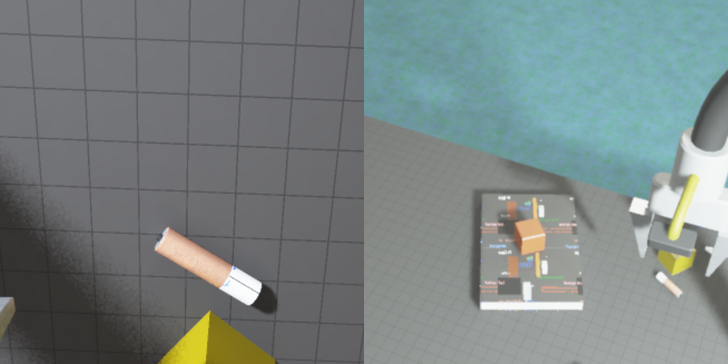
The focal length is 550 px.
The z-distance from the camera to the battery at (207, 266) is 211 millimeters.
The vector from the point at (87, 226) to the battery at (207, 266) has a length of 51 millimeters.
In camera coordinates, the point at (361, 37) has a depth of 187 millimeters.
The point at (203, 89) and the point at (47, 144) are 63 millimeters apart.
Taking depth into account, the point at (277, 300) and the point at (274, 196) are 46 millimeters apart.
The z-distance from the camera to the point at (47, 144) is 211 millimeters.
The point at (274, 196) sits 209 millimeters from the camera.
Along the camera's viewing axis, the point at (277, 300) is 224 millimeters out.
